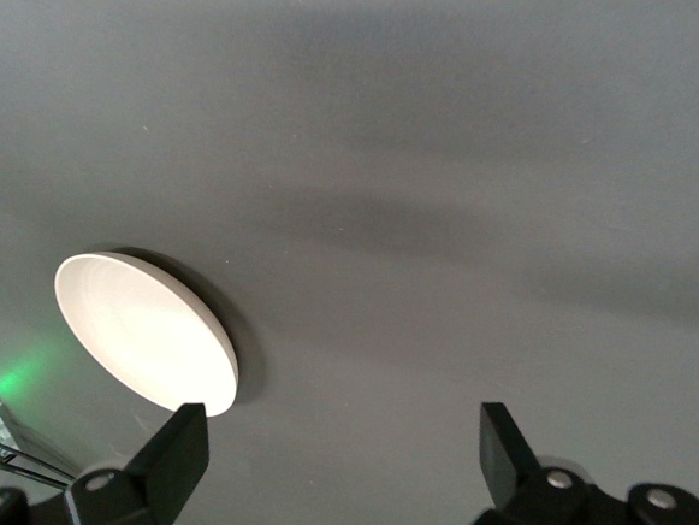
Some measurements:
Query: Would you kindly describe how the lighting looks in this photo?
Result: The lighting is dim and uneven, with soft shadows across the grey surface and a green glow at the left edge.
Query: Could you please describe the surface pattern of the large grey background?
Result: Mostly plain with faint specks
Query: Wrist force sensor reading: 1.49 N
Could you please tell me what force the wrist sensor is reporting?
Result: 1.49 N
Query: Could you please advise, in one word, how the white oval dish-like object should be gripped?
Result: Gently
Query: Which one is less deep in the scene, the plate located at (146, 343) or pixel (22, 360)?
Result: the plate located at (146, 343)
